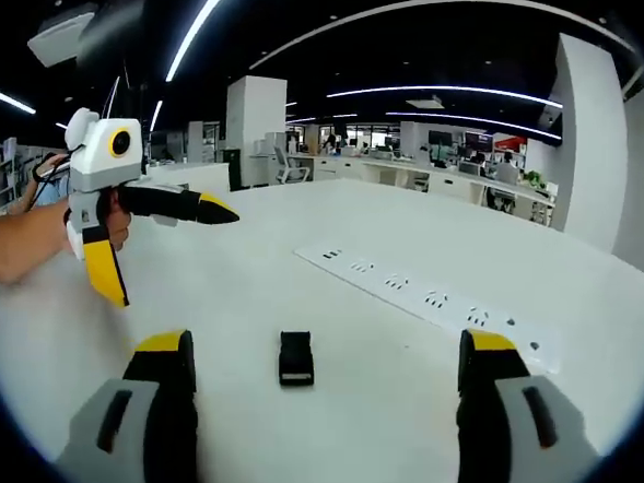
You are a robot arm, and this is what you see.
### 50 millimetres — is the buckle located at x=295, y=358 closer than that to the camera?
No

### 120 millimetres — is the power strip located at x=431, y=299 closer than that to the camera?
No

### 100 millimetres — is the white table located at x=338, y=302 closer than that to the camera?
No

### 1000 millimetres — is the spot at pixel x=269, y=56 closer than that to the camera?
No

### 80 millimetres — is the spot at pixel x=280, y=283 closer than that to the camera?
No

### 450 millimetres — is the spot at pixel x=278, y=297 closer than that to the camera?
Yes

